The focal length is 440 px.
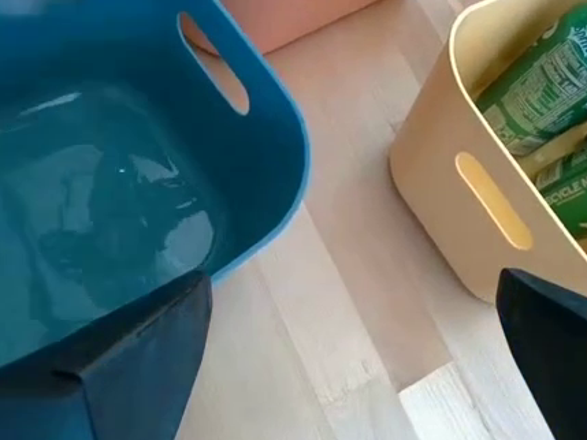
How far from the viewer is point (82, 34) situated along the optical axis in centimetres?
25.9

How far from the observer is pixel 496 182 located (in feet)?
0.718

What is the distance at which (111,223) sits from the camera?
0.269 meters

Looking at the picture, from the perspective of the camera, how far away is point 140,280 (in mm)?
262

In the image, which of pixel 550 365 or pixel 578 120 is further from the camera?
pixel 578 120

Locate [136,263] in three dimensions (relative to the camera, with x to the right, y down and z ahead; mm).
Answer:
(-91, 25, 265)

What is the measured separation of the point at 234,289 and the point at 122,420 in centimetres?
20.8

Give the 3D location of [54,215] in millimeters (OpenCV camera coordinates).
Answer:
(-137, -3, 264)

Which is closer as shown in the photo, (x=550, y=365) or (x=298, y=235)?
(x=550, y=365)

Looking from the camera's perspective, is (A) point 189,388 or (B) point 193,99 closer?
(A) point 189,388

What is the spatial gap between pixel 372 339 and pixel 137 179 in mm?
179

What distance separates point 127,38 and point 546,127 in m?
0.285

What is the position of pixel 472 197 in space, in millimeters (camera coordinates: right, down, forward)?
(101, -13, 242)

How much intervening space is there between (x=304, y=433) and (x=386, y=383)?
0.059 meters

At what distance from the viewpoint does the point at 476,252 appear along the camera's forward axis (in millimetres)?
267

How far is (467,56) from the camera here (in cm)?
28.3

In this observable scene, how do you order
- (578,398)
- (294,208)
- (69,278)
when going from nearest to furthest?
(578,398) < (294,208) < (69,278)

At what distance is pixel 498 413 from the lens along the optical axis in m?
0.283

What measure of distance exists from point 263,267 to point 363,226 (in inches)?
3.00

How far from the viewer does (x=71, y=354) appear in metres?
0.065

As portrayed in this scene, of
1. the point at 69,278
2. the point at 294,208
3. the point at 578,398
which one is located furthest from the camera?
the point at 69,278

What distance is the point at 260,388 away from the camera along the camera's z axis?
0.258 m

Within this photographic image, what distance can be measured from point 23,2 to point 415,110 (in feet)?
0.710
